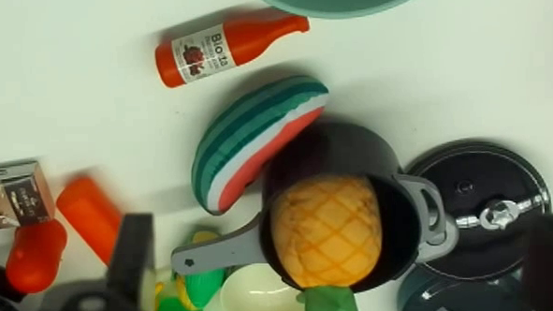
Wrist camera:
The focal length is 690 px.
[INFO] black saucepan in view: Y
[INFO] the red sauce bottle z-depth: 476 millimeters
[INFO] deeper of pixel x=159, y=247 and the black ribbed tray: black ribbed tray not found
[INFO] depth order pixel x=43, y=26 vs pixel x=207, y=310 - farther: pixel x=207, y=310
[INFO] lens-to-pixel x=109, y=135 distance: 536 millimeters
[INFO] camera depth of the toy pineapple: 491 millimeters
